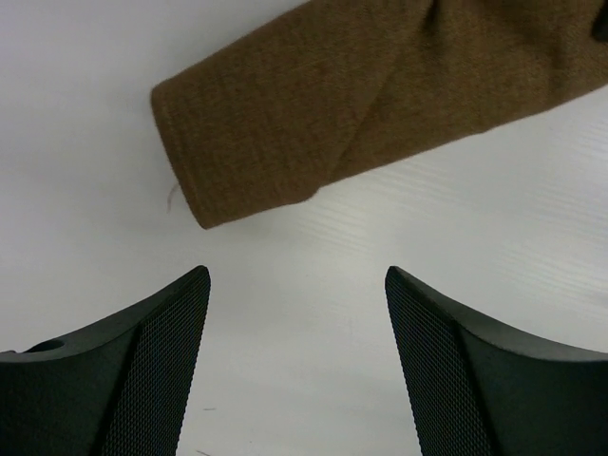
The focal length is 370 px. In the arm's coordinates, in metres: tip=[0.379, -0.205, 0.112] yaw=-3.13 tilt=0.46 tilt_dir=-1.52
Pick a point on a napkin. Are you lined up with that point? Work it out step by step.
Napkin: at (313, 123)
Going straight down, the gripper lands at: (301, 196)
Error right in the image ≈ 0.007 m
Error up in the image ≈ 0.050 m
Image right, in the arm's axes = (cos(yaw), sin(yaw)) = (cos(-3.13), sin(-3.13)) = (-1.000, -0.012)
Image up, in the arm's axes = (-sin(yaw), cos(yaw)) = (0.012, -1.000)
Move = error right * image right + error up * image up = 0.007 * (-1.000, -0.012) + 0.050 * (0.012, -1.000) = (-0.006, -0.050) m
Goal = tip + move = (0.379, -0.205) + (-0.006, -0.050) = (0.373, -0.255) m
Distance to move = sqrt((-0.006)^2 + (-0.050)^2) = 0.050 m
Lined up (within 0.02 m)? 0.050 >= 0.02, so no
